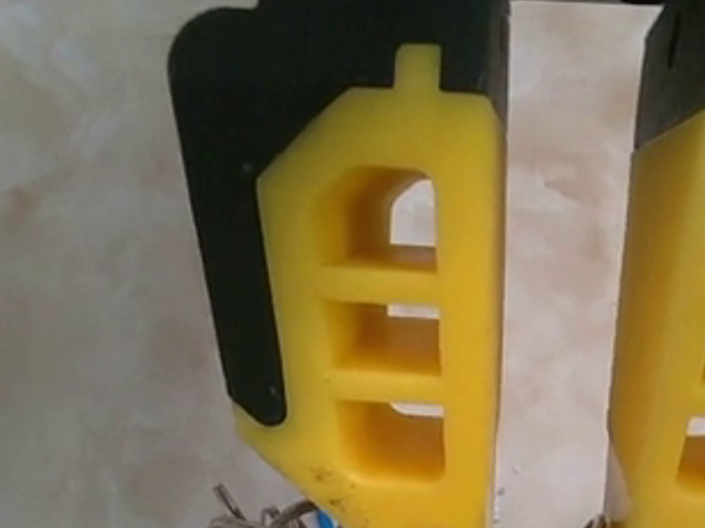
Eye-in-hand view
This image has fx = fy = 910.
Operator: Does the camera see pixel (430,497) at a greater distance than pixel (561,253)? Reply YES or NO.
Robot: NO
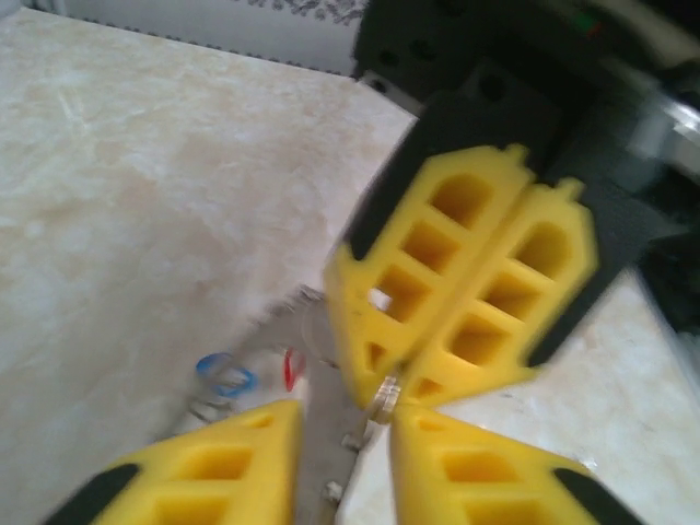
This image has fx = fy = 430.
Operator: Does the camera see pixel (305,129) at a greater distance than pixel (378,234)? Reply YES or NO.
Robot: YES
